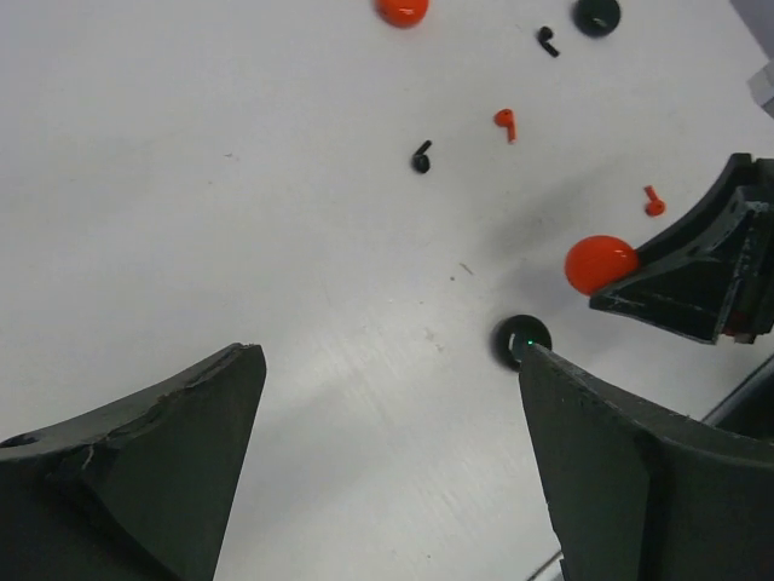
[request] Give me the range from the camera to the red disc at [598, 260]. Give it in cm. Tell me briefly.
[reply] Somewhere near 32.4 cm.
[request] Left or right: which way must the jaws travel to line up with the red disc at [598, 260]? Tell me briefly.
[reply] Confirmed: right.
